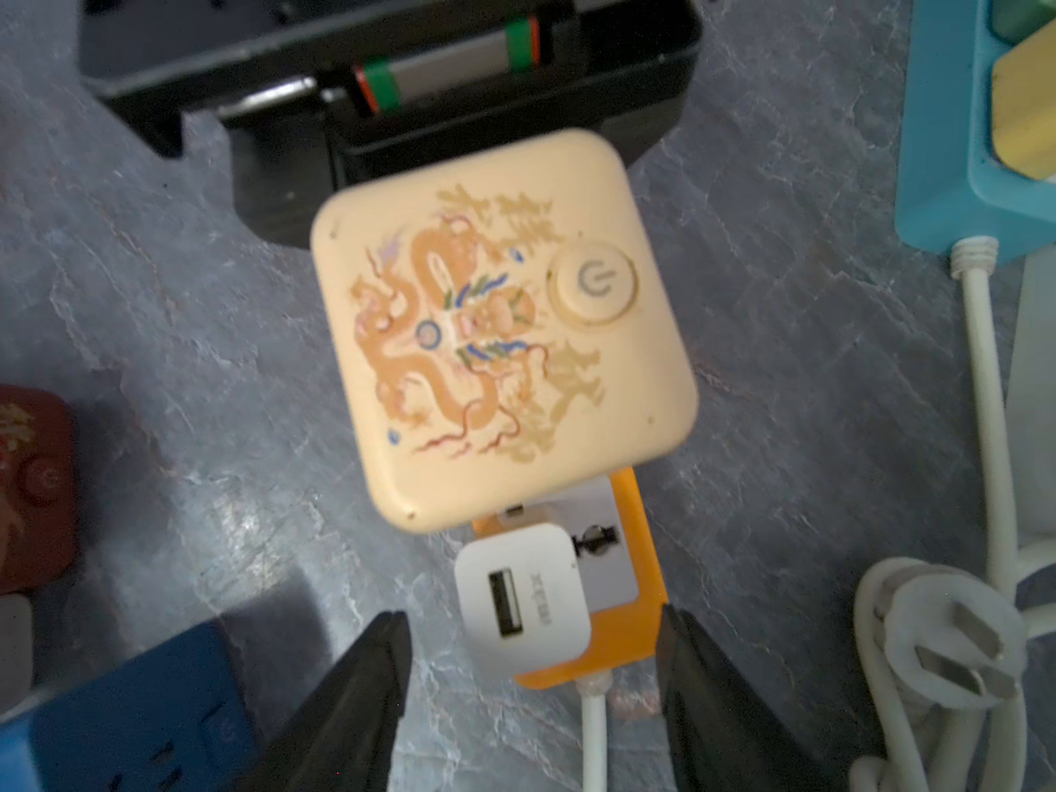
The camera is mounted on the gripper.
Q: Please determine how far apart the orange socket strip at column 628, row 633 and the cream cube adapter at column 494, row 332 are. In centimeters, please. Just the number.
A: 9.1
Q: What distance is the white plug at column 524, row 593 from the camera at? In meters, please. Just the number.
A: 0.089
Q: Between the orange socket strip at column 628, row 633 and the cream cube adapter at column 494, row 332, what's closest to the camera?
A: cream cube adapter
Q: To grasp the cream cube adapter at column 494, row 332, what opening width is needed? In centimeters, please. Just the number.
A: 5.1
